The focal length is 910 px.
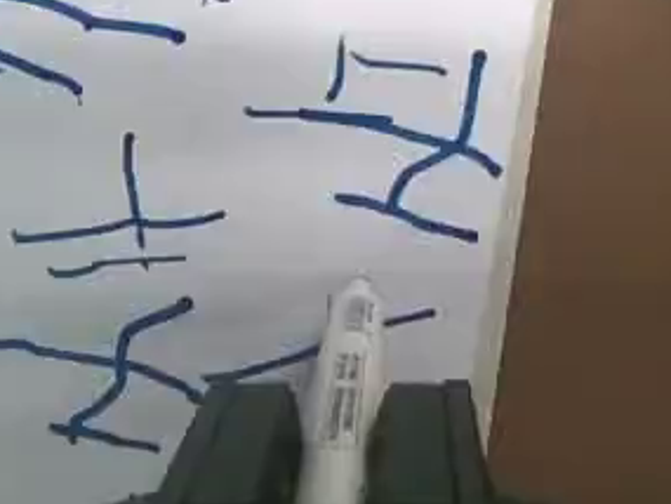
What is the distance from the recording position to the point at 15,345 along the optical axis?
0.264m

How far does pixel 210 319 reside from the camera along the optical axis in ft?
0.876

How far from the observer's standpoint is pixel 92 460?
0.909 feet

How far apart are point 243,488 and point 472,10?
0.553 feet

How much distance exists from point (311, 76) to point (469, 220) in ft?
0.204

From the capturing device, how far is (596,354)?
284 millimetres

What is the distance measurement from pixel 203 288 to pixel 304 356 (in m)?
0.036

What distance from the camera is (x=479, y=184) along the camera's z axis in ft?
0.859

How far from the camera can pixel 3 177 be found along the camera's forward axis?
249 mm

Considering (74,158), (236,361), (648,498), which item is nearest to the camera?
(74,158)

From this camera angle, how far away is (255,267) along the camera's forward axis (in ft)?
0.865

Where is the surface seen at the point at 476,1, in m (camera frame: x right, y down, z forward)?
(0.039, -0.069, 0.244)

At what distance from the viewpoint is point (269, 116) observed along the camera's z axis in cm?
25.0

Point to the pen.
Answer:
(335, 420)

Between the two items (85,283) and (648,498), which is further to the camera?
(648,498)

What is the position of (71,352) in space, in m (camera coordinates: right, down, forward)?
(-0.074, 0.027, 0.266)

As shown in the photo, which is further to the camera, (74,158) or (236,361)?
(236,361)

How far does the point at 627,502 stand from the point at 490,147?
0.130 m
